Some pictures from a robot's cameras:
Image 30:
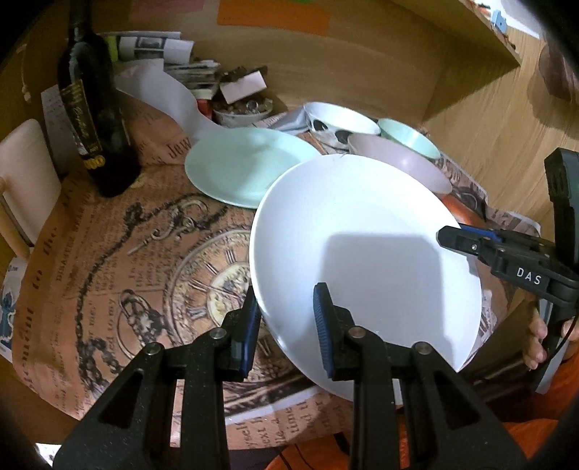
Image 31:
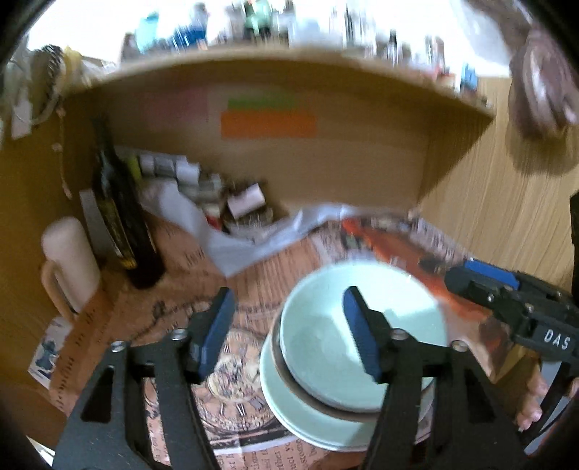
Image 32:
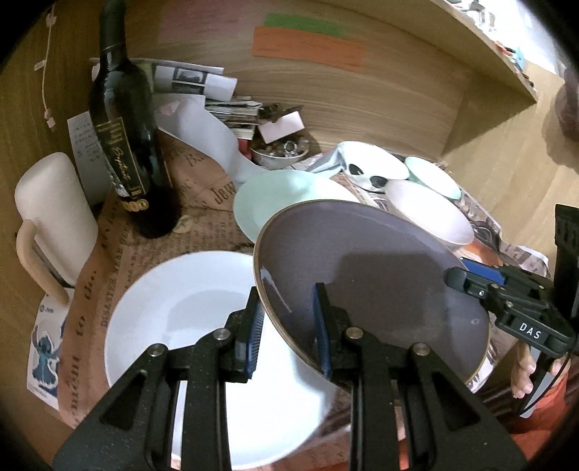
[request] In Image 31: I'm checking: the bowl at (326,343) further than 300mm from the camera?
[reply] no
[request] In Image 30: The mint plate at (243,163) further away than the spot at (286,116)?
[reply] no
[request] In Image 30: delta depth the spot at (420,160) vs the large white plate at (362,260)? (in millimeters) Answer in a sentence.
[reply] The offset in depth of the spot at (420,160) relative to the large white plate at (362,260) is 132mm.
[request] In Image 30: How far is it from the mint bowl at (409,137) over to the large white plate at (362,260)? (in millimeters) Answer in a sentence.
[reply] The large white plate at (362,260) lies at a distance from the mint bowl at (409,137) of about 395mm.
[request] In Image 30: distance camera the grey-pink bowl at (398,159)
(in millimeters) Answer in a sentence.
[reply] The distance between the lens and the grey-pink bowl at (398,159) is 303mm.
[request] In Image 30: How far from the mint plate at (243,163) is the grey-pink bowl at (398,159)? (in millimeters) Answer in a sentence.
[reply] The Euclidean distance from the grey-pink bowl at (398,159) to the mint plate at (243,163) measures 232mm.
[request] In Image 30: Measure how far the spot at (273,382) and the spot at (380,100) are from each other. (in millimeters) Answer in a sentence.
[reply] The estimated distance from the spot at (380,100) to the spot at (273,382) is 533mm.
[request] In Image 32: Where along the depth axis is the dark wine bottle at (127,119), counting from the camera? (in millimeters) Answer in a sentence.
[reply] Relative to the camera, the dark wine bottle at (127,119) sits at a depth of 149mm.
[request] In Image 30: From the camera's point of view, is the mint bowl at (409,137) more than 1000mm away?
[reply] no
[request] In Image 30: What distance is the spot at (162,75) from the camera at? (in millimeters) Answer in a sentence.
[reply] The spot at (162,75) lies at roughly 201mm from the camera.
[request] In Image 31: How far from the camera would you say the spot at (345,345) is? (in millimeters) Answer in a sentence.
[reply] Along the camera's viewing axis, the spot at (345,345) is 183mm out.
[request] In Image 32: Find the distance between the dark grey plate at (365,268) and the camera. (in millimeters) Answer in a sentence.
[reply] The camera's distance to the dark grey plate at (365,268) comes out to 172mm.
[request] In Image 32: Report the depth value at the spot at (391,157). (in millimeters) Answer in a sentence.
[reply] The camera sees the spot at (391,157) at a depth of 405mm.
